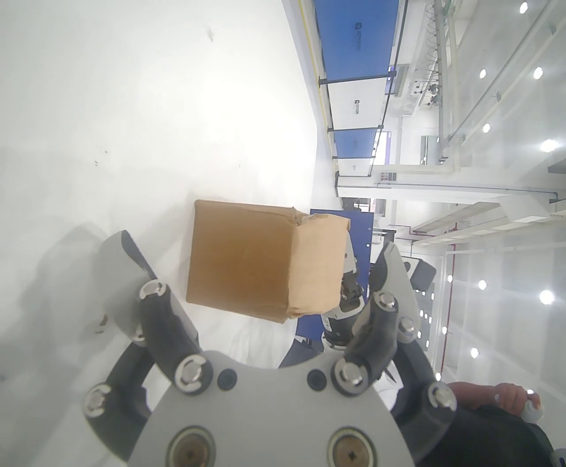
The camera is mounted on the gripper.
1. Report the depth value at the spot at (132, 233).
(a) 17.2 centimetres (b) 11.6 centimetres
b
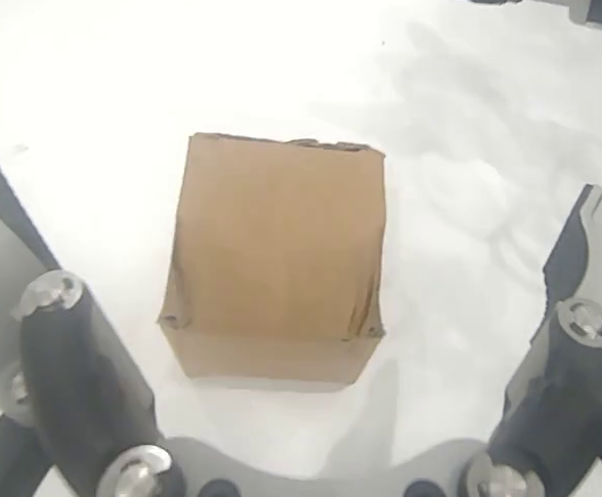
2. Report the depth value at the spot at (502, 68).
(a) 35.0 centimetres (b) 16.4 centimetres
a
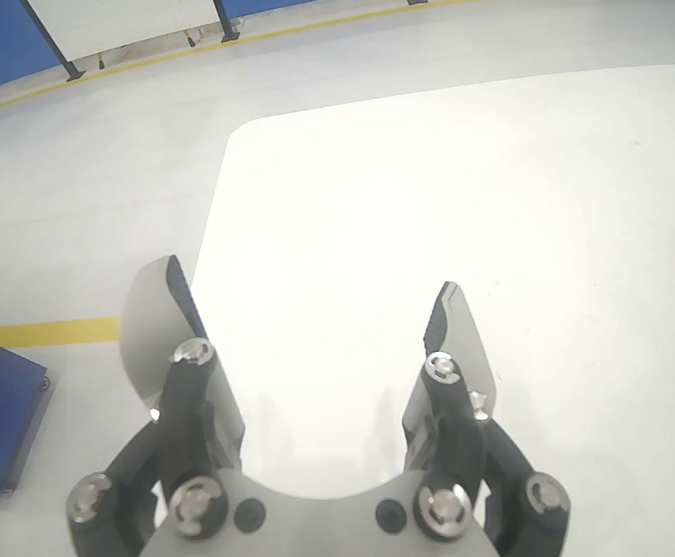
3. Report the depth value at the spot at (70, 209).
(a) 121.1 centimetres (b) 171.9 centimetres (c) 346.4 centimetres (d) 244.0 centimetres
b
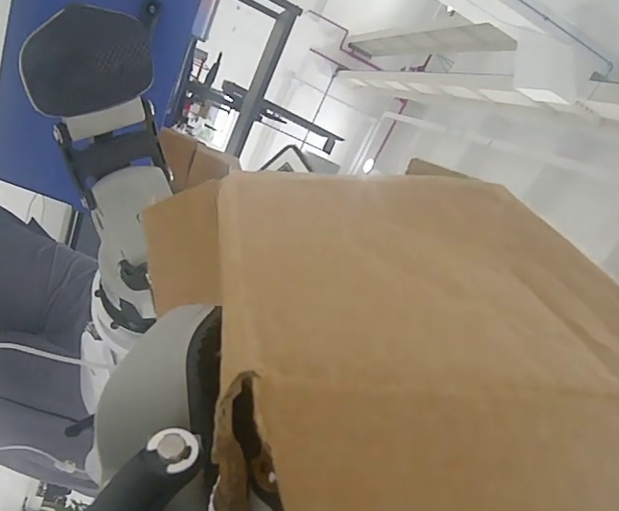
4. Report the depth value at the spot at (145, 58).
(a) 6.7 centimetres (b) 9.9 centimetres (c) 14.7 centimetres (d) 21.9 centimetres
d
